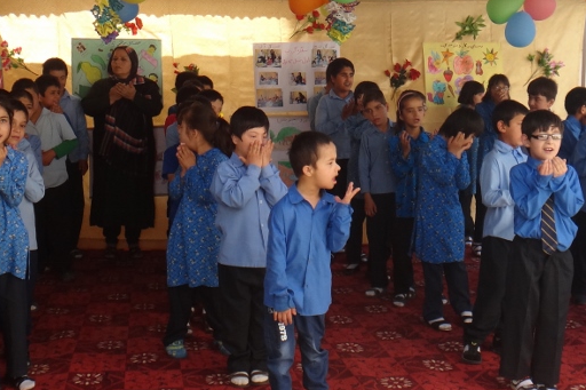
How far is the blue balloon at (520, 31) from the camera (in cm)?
569.1
